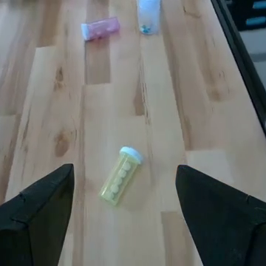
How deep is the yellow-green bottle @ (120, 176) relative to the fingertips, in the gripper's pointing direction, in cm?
Close to 15.2 cm.
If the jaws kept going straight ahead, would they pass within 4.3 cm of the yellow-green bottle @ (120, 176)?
no
